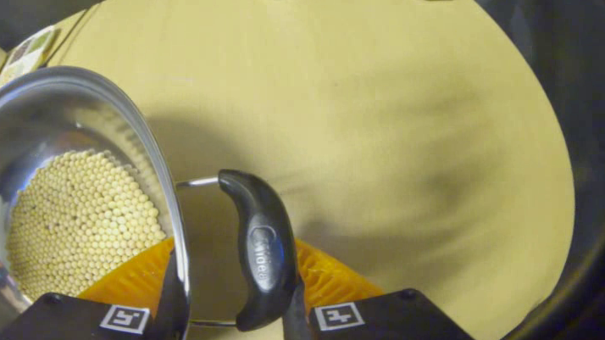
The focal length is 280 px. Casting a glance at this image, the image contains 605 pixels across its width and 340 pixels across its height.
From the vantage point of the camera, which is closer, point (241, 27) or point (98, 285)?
point (98, 285)

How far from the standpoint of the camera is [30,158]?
0.152 meters

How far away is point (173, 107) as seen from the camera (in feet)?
0.800

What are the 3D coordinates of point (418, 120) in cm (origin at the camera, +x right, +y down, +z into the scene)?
(10.6, -4.4, 22.6)

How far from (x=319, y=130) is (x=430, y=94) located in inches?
4.64

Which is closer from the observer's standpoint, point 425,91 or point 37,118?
point 37,118

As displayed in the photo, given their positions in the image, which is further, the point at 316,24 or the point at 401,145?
the point at 316,24

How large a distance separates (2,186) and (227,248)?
0.229 meters

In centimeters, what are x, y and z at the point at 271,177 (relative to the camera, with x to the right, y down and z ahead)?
(-2.5, 0.7, 21.8)

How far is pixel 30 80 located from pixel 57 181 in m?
0.099

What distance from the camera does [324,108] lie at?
0.768ft

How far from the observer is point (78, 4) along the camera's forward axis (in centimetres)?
31.4

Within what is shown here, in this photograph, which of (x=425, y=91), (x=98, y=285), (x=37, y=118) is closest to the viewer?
(x=98, y=285)

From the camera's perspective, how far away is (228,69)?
0.255 metres

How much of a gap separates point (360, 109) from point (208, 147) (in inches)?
5.50

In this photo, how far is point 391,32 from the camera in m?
0.257

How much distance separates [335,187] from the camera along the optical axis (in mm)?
213

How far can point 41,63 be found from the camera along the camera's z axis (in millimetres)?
291

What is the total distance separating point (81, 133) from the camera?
15.6 centimetres

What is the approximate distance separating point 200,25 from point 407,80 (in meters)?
0.261

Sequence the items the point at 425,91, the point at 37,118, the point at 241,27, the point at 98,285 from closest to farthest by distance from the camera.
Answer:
the point at 98,285 < the point at 37,118 < the point at 425,91 < the point at 241,27

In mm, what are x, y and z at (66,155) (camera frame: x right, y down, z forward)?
(-191, -5, 162)

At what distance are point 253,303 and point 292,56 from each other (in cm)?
24.7
